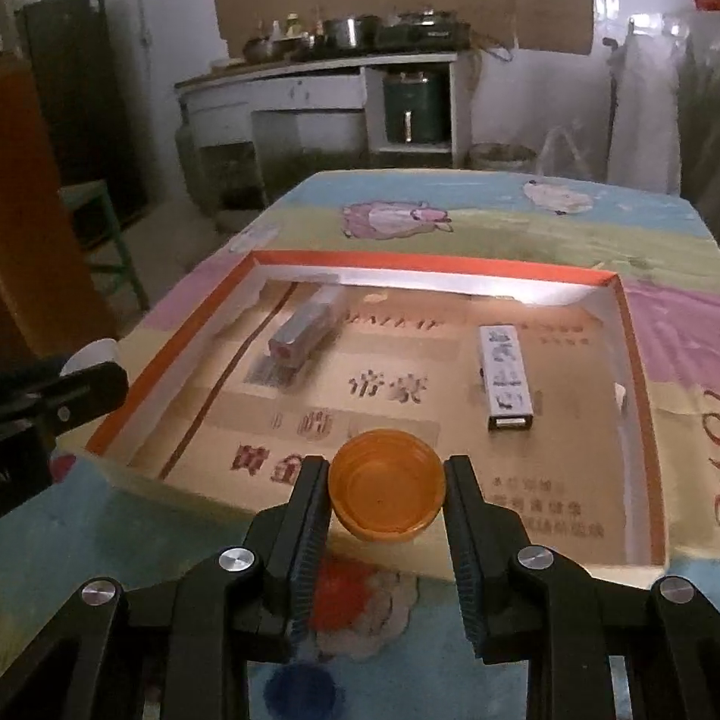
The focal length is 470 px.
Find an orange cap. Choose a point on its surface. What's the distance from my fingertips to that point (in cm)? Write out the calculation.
Where the fingertips would meet: pixel (393, 477), depth ≈ 12.9 cm
Orange cap: pixel (388, 495), depth ≈ 11.7 cm
Ahead = object depth - fingertip depth = 11.7 - 12.9 = -1.2 cm
Right of the fingertips ≈ -0.1 cm
Down from the fingertips ≈ 0.1 cm
Distance = √(ahead² + right² + down²) = √((-1.2)² + (-0.1)² + 0.1²) = 1.2 cm
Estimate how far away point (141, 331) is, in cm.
36.4
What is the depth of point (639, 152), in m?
1.164
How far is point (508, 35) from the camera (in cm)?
163.4
